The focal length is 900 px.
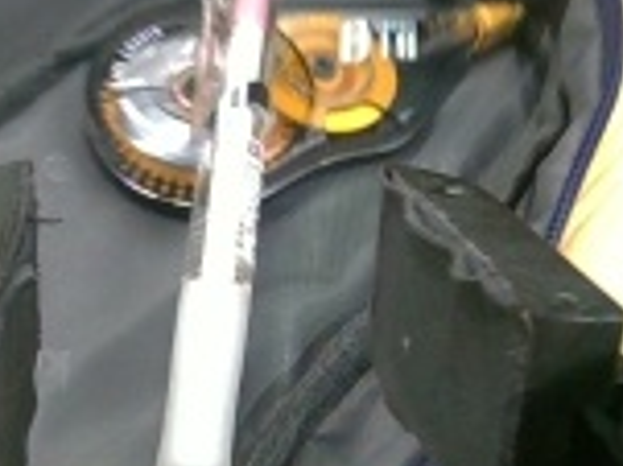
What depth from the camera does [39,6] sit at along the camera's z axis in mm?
188

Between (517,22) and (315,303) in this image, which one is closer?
(315,303)

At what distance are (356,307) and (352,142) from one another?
0.036m

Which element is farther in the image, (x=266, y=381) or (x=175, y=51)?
(x=175, y=51)

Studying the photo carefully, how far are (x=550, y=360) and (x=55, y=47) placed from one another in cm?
14.9

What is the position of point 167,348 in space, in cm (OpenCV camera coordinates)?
(-2.7, 2.1, 16.5)

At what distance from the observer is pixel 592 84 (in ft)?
0.619

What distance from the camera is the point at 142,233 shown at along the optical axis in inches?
7.03

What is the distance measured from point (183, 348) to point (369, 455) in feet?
0.118

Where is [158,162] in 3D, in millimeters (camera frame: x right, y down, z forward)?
(-31, -14, 177)

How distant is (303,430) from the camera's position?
157 mm

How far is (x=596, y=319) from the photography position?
0.254 feet

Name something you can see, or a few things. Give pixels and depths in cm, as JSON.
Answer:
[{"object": "round correction-tape dispenser", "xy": [319, 80], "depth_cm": 19.2}]

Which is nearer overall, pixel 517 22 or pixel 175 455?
pixel 175 455

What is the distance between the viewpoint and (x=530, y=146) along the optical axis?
0.200 metres

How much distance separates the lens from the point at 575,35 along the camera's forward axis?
0.201 m

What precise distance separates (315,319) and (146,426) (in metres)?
0.039

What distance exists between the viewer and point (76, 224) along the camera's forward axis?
176mm
